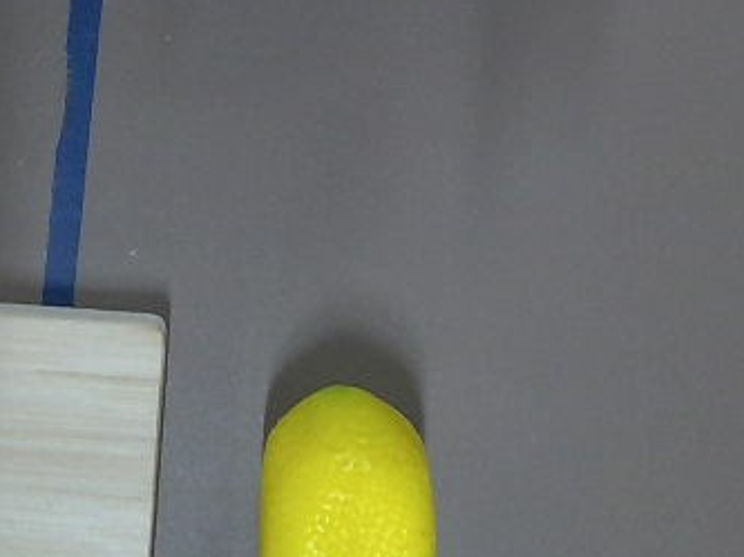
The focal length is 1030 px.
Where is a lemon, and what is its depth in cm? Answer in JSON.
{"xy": [347, 497], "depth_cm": 29.2}
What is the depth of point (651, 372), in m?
0.335
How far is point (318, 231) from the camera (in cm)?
32.8
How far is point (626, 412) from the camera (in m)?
0.336
